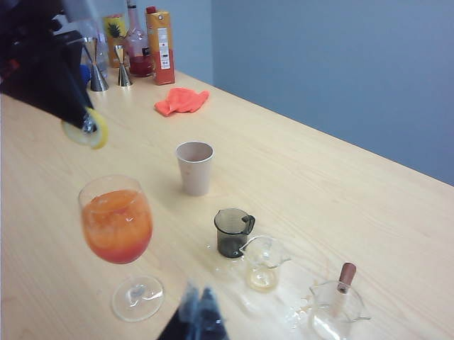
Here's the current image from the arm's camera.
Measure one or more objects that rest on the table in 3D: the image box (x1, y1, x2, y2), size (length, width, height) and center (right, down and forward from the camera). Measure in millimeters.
- black measuring cup: [214, 208, 255, 258]; [65, 58, 61]; [14, 107, 536] mm

